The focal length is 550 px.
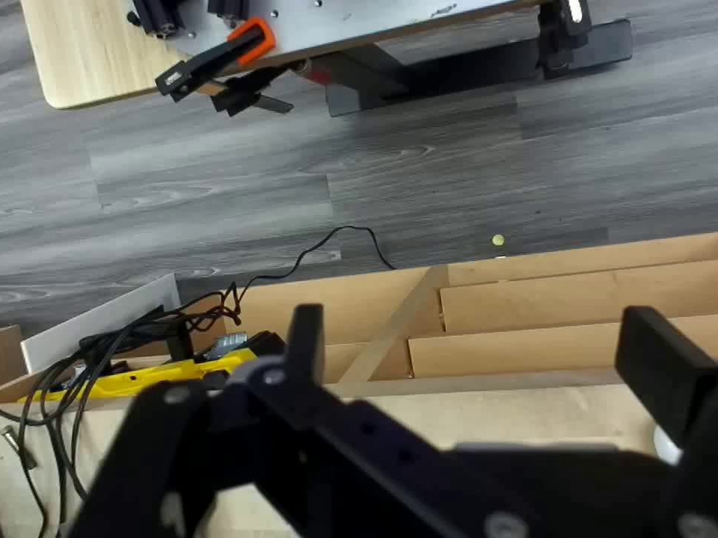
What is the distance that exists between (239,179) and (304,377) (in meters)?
1.50

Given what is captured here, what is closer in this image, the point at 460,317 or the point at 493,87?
the point at 460,317

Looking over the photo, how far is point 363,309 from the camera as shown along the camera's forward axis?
1.31 metres

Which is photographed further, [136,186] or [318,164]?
[136,186]

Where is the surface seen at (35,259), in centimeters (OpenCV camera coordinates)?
(-105.8, -3.1, 181.9)

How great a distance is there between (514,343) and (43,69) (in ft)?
2.11

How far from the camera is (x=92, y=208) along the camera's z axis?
67.57 inches

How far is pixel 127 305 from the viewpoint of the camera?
4.312 feet

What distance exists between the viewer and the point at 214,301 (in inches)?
37.92

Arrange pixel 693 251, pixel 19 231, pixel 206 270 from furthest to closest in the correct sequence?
pixel 19 231 > pixel 206 270 > pixel 693 251

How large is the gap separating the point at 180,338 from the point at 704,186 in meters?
1.16

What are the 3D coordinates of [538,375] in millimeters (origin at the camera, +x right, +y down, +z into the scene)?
(157, 93, 475)

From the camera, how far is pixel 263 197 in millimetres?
1543

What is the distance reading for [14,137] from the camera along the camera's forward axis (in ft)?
5.75

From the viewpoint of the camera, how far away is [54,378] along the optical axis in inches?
25.40

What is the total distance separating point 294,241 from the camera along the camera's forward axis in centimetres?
154.1

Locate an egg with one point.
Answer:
(666, 447)

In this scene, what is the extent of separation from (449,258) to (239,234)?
605 mm
